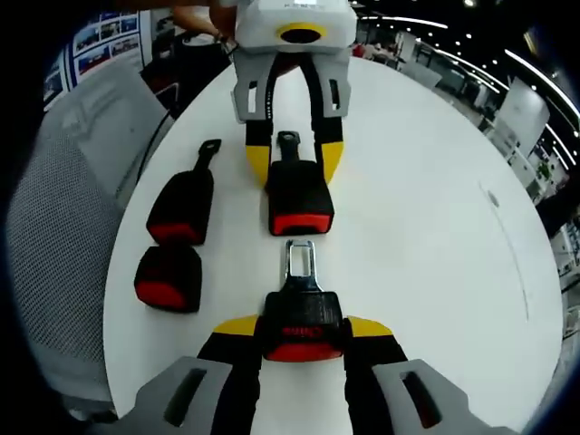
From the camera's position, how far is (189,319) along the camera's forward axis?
12.1 cm

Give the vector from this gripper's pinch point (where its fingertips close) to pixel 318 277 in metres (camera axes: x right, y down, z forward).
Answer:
(0.014, -0.019, 0.023)

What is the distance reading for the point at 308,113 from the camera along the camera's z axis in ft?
0.974

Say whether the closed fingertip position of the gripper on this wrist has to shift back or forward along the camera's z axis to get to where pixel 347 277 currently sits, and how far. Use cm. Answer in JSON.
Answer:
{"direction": "forward", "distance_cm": 2.5}

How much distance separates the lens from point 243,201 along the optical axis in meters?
0.183

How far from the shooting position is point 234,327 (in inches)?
3.31

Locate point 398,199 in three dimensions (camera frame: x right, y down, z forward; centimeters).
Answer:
(12.0, -2.9, 20.2)

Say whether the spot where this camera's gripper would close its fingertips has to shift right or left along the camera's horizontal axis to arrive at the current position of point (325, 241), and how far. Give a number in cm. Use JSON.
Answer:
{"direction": "right", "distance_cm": 2.2}

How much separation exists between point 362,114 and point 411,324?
365mm

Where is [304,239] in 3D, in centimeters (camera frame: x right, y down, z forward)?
(0.7, 1.3, 16.5)

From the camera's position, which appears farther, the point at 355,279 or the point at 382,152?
the point at 382,152

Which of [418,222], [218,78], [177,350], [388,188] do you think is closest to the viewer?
[177,350]

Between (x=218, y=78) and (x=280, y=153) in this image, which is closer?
(x=280, y=153)

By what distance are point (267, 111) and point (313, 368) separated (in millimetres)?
205

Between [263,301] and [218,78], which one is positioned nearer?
[263,301]

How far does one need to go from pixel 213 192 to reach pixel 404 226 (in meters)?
0.203

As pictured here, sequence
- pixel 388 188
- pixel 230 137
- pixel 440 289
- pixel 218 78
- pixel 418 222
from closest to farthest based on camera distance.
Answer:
1. pixel 440 289
2. pixel 418 222
3. pixel 388 188
4. pixel 230 137
5. pixel 218 78

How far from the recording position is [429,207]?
0.201m

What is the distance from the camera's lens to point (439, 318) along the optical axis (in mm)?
130

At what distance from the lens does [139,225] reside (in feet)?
0.522

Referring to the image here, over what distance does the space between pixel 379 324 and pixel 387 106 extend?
1.634 feet

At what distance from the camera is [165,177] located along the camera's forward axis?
0.648 ft

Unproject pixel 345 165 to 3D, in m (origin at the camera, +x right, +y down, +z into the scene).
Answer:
(0.062, -0.073, 0.224)

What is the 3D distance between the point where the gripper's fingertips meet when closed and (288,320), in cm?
2.5

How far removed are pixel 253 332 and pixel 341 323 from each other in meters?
0.054

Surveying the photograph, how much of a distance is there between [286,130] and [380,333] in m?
0.251

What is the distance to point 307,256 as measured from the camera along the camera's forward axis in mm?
158
